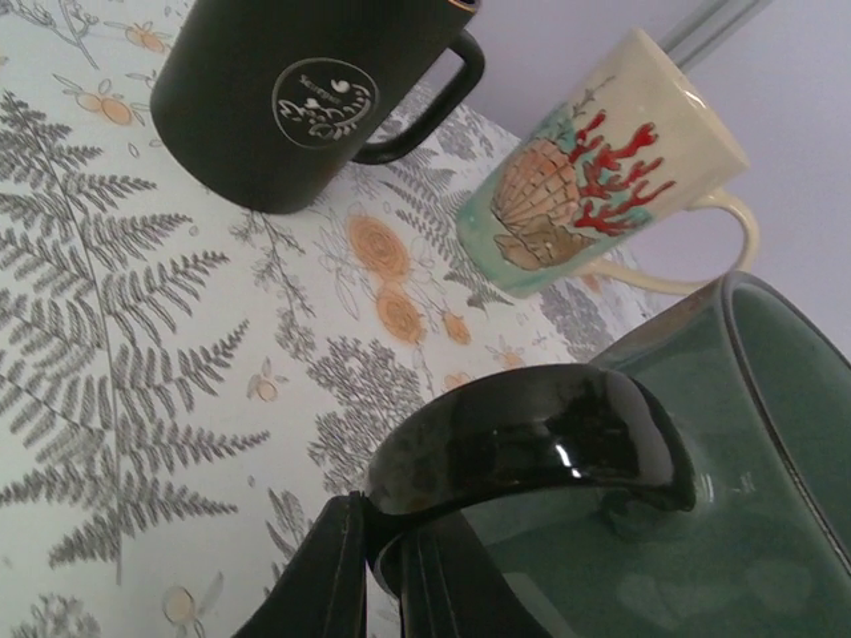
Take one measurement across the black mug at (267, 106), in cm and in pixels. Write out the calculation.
Real size ≈ 13.0 cm
Edge pixels: (150, 106), (455, 106)
Apparent size = 455 - 150 = 305 px
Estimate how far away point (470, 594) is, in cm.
6.1
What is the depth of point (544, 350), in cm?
34.4
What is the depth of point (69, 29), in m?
0.227
